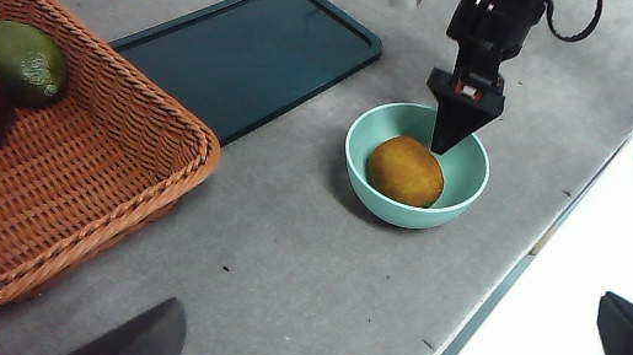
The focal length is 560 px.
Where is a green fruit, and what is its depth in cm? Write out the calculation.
Location: (27, 62)
Edge pixels: (30, 25), (30, 106)
Apparent size = 106 - 25 = 81 px
Real size ≈ 6.4 cm
Depth = focal length · real size / apparent size = 560 · 6.4 / 81 = 44.2 cm
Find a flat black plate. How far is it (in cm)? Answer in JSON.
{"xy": [243, 53], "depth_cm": 56.7}
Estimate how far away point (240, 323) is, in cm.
38.7
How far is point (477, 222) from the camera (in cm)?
49.0
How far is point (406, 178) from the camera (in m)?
0.450
